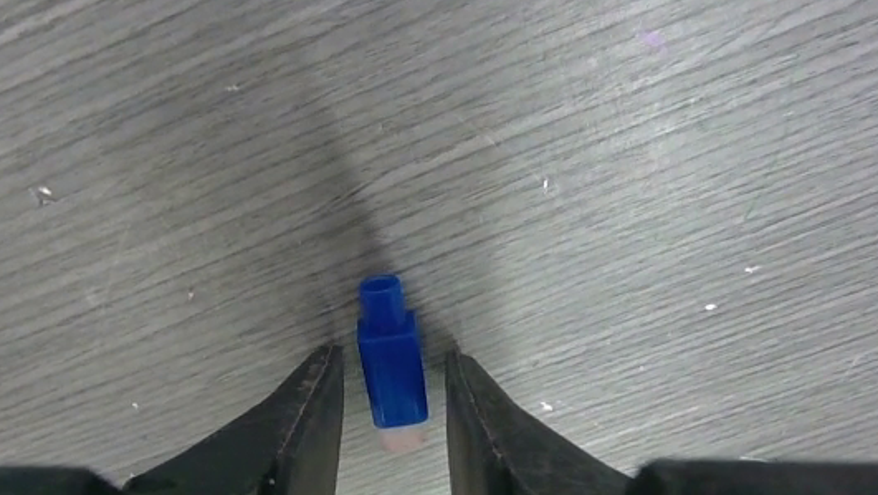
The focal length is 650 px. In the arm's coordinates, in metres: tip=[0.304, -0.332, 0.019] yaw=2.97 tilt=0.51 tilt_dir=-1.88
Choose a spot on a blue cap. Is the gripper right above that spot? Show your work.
Blue cap: pixel (392, 373)
Where the gripper would land: (390, 363)
Error right in the picture ≈ -0.001 m
Error up in the picture ≈ 0.003 m
Picture right, in the arm's axes = (cos(yaw), sin(yaw)) = (cos(2.97), sin(2.97)) = (-0.985, 0.171)
Picture up, in the arm's axes = (-sin(yaw), cos(yaw)) = (-0.171, -0.985)
Move = error right * picture right + error up * picture up = -0.001 * (-0.985, 0.171) + 0.003 * (-0.171, -0.985) = (0.000, -0.003) m
New position = tip + move = (0.304, -0.332) + (0.000, -0.003) = (0.304, -0.335) m
Length of the move = sqrt(0.000^2 + (-0.003)^2) = 0.003 m
Lined up (within 0.02 m)? 0.003 < 0.02, so yes
